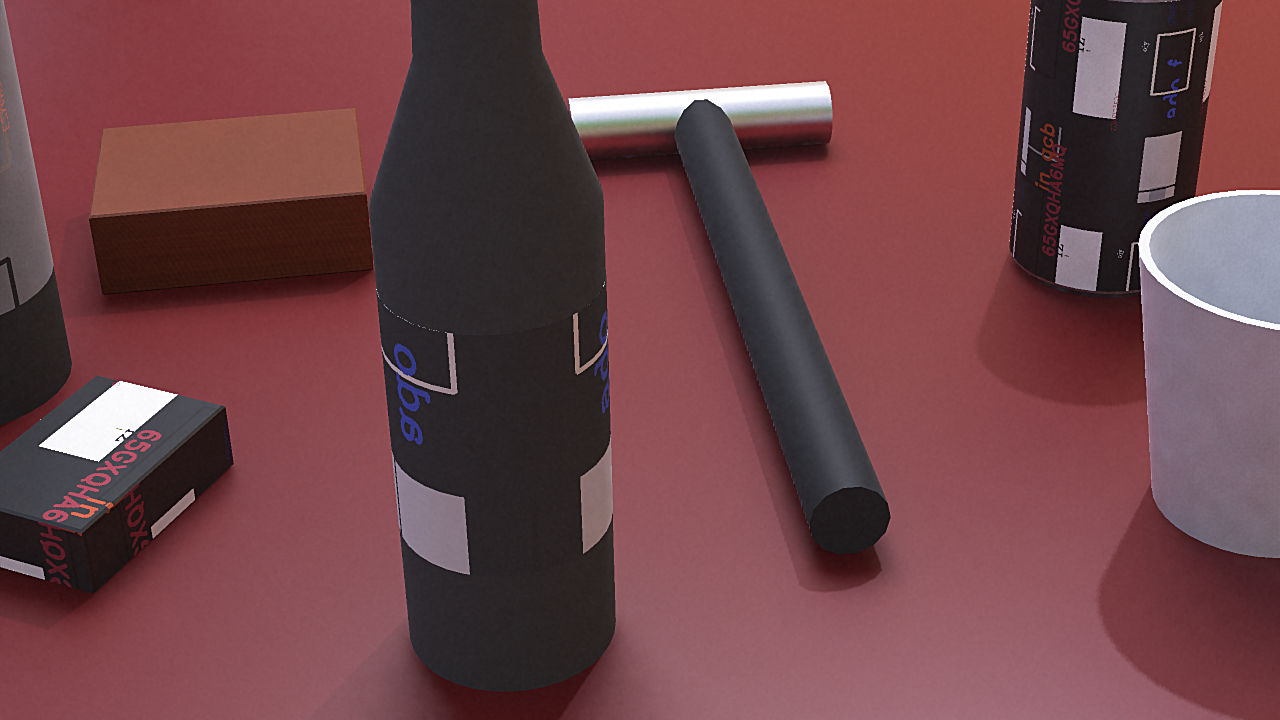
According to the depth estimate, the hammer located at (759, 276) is 71.1 cm from the camera.
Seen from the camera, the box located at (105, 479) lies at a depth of 61.1 cm.
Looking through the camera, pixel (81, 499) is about 60.2 cm away.
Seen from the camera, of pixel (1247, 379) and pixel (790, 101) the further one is pixel (790, 101).
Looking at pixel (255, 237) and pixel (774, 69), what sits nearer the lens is pixel (255, 237).
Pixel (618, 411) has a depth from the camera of 68.3 cm.
